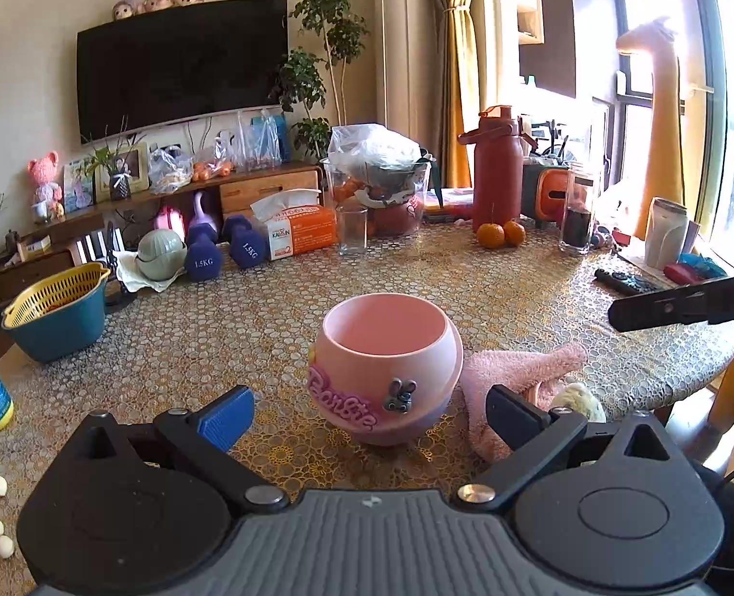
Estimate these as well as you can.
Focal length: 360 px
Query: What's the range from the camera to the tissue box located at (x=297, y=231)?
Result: 616 millimeters
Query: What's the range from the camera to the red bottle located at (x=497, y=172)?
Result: 643 millimeters
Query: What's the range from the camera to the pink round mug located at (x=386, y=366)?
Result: 205 millimeters
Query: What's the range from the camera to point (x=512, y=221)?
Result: 677 millimeters
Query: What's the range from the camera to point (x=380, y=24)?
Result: 1562 millimeters
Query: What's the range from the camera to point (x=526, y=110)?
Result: 1887 millimeters
